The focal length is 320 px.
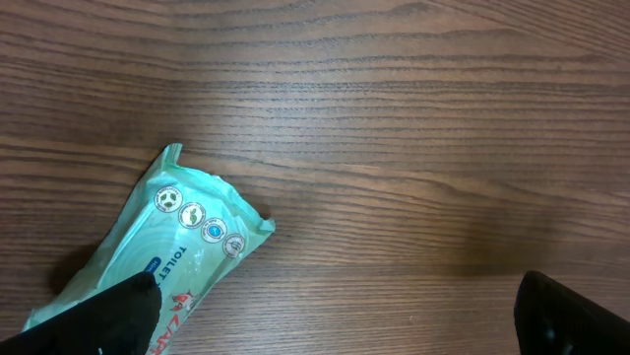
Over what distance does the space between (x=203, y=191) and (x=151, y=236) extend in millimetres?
35

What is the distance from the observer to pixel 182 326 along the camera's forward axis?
0.673ft

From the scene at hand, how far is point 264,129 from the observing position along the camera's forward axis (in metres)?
0.203

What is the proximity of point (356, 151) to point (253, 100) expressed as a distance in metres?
0.078

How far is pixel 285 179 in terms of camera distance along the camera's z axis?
21.2 centimetres

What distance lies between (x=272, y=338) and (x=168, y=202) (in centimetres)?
12.3

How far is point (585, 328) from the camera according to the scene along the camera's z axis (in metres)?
0.066

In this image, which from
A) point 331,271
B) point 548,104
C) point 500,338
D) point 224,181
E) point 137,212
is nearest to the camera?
point 137,212

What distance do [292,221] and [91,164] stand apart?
12.3 centimetres

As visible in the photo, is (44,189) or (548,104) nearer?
(44,189)

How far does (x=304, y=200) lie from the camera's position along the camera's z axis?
217 millimetres

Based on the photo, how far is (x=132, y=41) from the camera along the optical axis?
17.4cm

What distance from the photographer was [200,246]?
0.177 m

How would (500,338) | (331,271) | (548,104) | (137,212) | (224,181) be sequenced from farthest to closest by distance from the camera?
(500,338), (548,104), (331,271), (224,181), (137,212)

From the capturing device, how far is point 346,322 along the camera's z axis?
24.1cm

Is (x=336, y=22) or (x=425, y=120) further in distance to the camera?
(x=425, y=120)

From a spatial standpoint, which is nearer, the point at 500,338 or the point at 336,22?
the point at 336,22

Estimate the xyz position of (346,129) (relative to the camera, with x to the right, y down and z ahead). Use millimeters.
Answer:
(21, -33, 220)

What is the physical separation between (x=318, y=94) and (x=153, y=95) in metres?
0.099

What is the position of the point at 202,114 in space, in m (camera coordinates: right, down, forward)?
(-0.068, -0.038, 0.190)

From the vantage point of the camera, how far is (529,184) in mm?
279

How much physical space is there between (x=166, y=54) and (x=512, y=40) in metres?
0.254

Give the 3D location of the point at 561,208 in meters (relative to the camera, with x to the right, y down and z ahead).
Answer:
(0.229, 0.028, 0.295)
